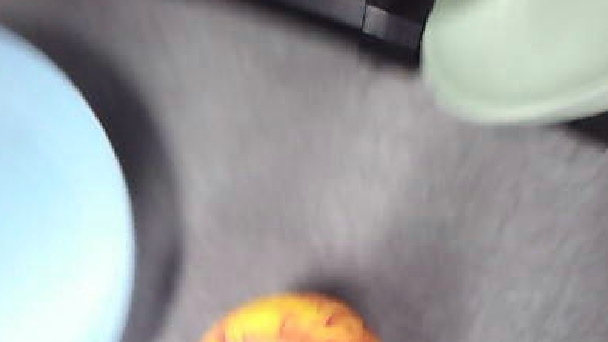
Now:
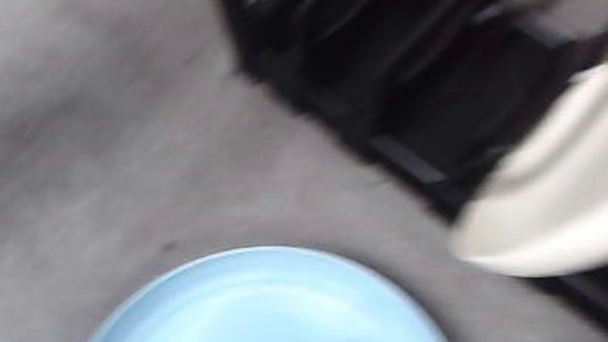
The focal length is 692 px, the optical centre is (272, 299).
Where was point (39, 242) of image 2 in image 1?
out of view
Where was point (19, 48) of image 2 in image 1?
out of view
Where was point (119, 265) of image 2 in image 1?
out of view
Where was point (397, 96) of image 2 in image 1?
out of view
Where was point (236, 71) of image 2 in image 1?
out of view
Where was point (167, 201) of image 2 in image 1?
out of view
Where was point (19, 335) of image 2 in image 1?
out of view
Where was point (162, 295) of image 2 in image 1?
out of view
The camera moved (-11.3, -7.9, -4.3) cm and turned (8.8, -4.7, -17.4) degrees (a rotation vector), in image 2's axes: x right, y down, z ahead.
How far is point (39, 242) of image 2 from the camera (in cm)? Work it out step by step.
Match in image 1: out of view, so can't triangulate
Depth by eye ≈ 40.5 cm
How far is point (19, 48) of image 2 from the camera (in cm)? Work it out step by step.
Match in image 1: out of view, so can't triangulate
Depth by eye ≈ 45.1 cm
